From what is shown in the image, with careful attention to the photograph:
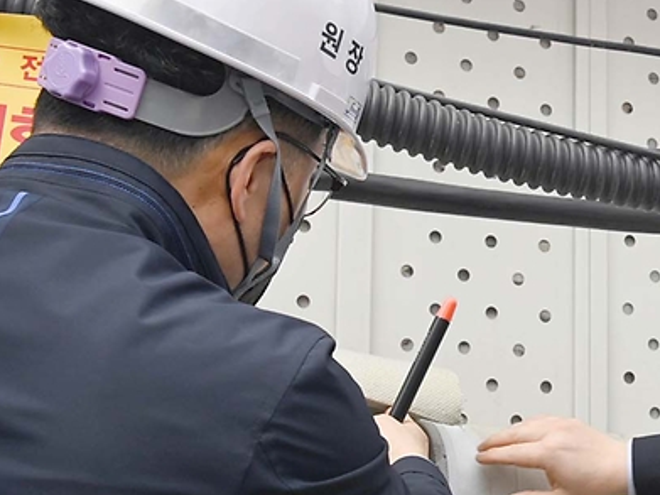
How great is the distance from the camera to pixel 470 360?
4.27ft

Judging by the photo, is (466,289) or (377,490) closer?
(377,490)

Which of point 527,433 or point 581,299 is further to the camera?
point 581,299

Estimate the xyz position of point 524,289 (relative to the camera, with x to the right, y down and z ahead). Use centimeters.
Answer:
(23, 5, 134)

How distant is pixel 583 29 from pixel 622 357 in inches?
15.9

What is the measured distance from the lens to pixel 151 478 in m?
0.58

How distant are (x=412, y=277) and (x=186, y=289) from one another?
688mm

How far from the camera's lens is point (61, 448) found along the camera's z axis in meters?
0.58

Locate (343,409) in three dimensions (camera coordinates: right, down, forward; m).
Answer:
(0.01, 0.09, 0.63)

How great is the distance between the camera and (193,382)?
0.59m

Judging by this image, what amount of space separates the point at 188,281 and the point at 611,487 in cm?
57

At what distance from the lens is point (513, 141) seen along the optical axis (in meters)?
1.09

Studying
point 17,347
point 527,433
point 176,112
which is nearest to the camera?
point 17,347

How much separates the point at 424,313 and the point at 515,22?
0.37 metres

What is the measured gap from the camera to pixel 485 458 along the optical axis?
1.02 metres

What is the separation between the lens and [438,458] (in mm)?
995

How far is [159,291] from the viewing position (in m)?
0.62

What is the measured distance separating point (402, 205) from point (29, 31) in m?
0.38

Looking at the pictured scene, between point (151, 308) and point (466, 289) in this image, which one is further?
point (466, 289)

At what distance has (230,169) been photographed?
77 centimetres

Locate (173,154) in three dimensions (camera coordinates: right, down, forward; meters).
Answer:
(-0.10, -0.06, 0.75)

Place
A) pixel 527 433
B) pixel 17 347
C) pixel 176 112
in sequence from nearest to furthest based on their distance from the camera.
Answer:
pixel 17 347, pixel 176 112, pixel 527 433

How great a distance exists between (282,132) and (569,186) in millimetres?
421
